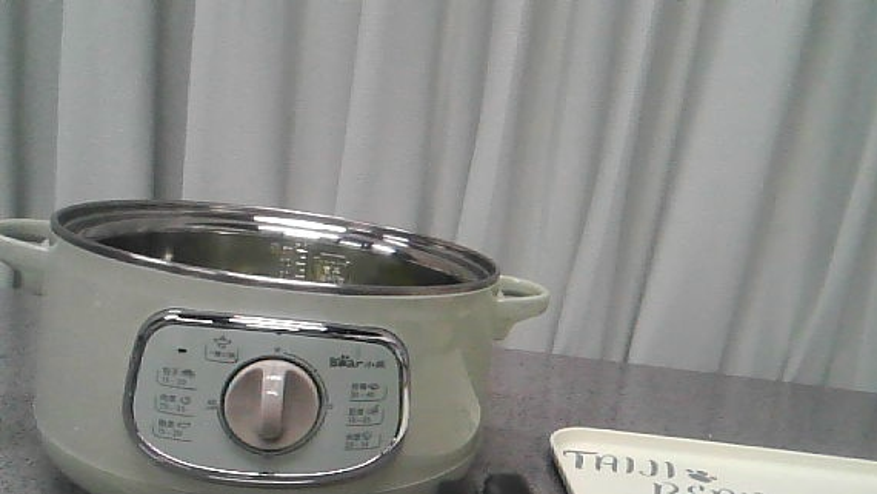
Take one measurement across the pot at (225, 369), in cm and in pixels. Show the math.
True span ≈ 21.9 cm
Opposite edges: (39, 354), (484, 390)
Span in the image = sqrt((484 - 39)^2 + (390 - 354)^2) = 446 px
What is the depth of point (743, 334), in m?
0.844
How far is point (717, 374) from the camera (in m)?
0.832
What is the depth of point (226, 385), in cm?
31.7
